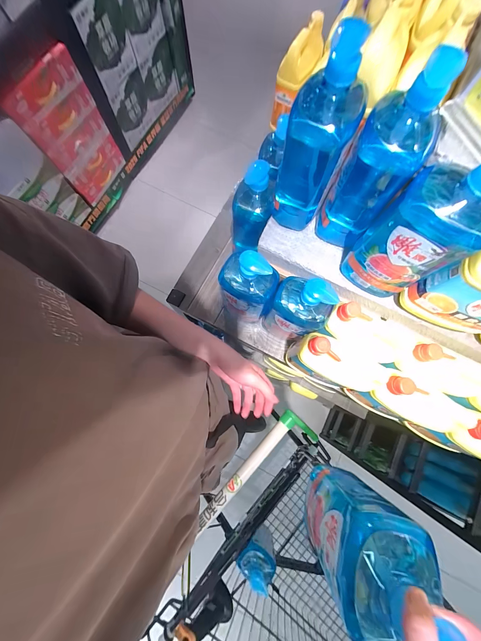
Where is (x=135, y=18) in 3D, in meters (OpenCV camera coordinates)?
(-0.448, -1.286, 1.090)

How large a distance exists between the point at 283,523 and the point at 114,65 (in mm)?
2060

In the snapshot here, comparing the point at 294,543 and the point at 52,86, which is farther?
the point at 52,86

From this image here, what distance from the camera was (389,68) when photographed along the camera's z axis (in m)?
0.33

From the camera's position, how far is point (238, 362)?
0.41 meters

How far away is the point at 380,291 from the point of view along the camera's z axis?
0.44 metres

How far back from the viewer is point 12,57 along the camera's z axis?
85.8 cm

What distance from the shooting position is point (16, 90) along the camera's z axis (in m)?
0.92

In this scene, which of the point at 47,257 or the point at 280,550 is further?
the point at 280,550

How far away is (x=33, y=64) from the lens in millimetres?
921

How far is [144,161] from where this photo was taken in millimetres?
1633

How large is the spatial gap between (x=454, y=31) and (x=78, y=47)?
1.39m

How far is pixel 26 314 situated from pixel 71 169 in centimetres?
140.4

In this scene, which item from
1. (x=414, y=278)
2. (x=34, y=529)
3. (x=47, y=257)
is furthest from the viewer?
(x=414, y=278)

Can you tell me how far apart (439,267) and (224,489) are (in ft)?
1.73

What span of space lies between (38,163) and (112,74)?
22.21 inches

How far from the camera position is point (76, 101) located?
1093mm

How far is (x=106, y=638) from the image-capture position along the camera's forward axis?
196mm

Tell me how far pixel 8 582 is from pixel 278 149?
64.8 centimetres

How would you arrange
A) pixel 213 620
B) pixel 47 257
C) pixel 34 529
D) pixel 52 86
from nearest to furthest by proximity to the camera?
pixel 34 529 < pixel 47 257 < pixel 213 620 < pixel 52 86

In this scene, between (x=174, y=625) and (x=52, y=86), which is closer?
(x=174, y=625)

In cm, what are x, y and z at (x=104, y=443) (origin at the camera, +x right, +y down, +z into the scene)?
(-11.9, 10.8, 22.4)

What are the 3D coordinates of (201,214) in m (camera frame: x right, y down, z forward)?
(-0.265, -0.723, 1.736)
